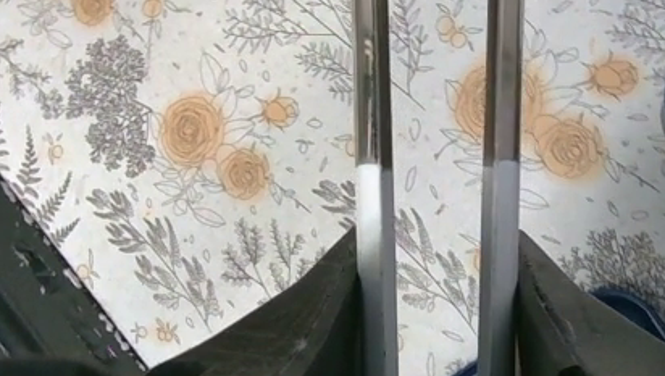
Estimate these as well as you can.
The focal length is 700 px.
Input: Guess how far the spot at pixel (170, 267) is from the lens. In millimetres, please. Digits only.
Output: 400
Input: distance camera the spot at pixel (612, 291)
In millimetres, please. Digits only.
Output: 300
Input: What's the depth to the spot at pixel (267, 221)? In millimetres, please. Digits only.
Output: 377
